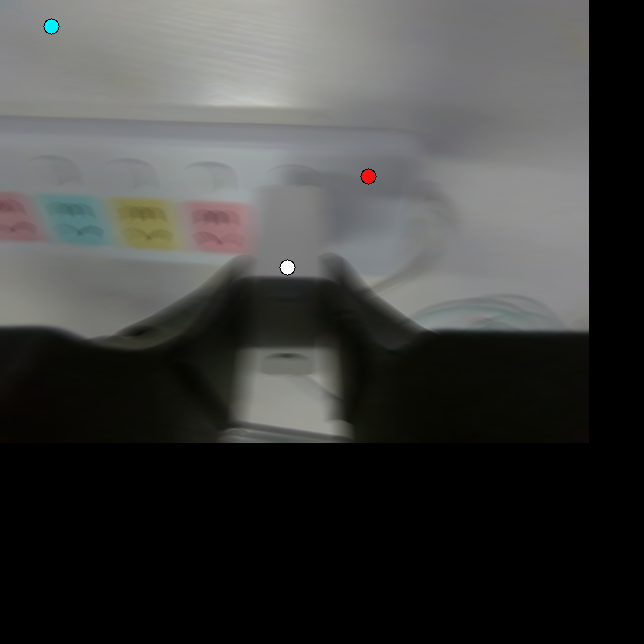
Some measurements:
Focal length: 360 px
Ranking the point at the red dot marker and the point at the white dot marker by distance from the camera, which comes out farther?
point at the red dot marker
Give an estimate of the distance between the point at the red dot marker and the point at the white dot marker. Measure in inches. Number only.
3.0
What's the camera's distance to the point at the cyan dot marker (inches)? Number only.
6.9
